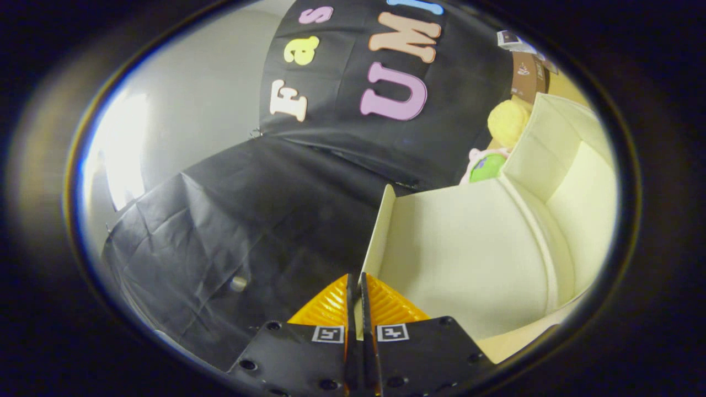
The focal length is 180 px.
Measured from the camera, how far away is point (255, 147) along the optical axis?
988mm

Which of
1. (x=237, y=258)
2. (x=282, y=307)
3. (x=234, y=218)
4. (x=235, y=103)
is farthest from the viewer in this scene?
(x=235, y=103)

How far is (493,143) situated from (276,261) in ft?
3.224

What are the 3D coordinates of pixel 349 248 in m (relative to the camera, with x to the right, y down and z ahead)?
(-0.028, 0.196, 0.694)

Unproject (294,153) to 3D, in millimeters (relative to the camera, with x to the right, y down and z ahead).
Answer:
(-372, -354, 986)

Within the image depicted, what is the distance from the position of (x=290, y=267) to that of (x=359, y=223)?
355 millimetres

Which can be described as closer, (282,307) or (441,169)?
(282,307)

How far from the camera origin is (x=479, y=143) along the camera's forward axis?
70.1cm

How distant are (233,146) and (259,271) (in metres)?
0.986

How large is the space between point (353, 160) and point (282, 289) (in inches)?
32.86

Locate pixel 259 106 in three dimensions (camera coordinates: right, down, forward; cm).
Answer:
(-68.5, -79.7, 94.9)

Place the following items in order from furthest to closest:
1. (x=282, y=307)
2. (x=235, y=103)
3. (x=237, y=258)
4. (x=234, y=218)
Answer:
1. (x=235, y=103)
2. (x=234, y=218)
3. (x=237, y=258)
4. (x=282, y=307)

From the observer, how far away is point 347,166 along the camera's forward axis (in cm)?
97.0

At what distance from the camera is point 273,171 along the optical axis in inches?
34.77

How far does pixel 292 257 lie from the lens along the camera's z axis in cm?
62.4

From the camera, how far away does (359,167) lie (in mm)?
983

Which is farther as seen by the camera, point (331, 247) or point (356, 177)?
point (356, 177)

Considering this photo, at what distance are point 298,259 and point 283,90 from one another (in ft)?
3.555

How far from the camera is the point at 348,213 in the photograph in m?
0.801

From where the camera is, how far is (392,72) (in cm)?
60.2

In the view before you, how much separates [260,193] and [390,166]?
705 mm

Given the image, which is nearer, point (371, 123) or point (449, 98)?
point (449, 98)

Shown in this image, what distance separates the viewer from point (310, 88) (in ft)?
2.544
